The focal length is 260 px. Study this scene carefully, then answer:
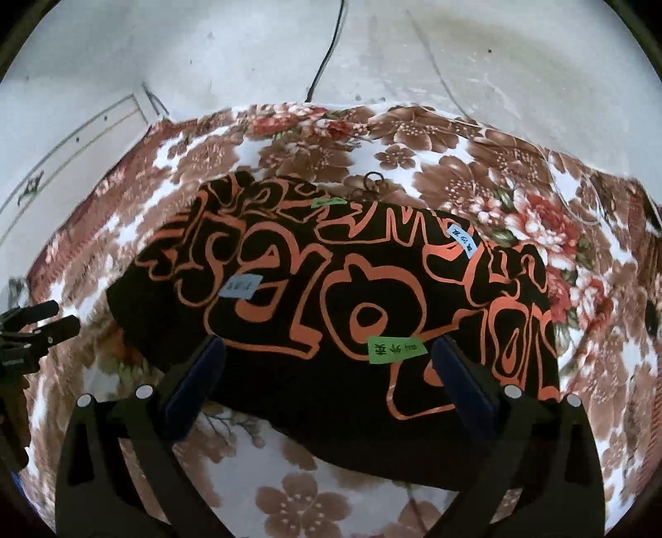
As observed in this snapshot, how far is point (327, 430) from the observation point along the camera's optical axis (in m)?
0.172

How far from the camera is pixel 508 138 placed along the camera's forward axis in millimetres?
395

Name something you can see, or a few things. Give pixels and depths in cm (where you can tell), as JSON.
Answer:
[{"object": "black cable", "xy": [328, 54]}, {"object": "pale blue label", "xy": [241, 286], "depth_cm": 22.0}, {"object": "green label", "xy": [396, 349], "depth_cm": 19.8}, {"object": "stained white wall", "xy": [206, 49]}]

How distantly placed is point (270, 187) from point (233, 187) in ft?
0.250

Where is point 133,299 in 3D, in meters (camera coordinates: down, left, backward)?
(0.038, 0.243, -0.244)

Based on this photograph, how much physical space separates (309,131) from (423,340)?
52.7 centimetres

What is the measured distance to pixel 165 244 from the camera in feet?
0.976

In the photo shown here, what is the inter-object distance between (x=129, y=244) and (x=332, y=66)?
623mm

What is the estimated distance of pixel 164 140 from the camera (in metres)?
0.636

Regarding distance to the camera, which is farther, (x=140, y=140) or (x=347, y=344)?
(x=140, y=140)

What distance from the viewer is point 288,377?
0.588 ft

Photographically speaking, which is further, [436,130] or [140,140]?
[140,140]

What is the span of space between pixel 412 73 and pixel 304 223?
1.582 feet

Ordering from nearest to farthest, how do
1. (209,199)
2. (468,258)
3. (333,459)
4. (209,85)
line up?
(333,459) → (468,258) → (209,199) → (209,85)

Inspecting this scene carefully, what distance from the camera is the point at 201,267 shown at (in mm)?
267

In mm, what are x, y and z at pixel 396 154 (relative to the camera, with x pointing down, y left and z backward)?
(-231, -135, -467)

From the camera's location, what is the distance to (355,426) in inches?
6.67

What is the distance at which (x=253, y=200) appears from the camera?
0.342m
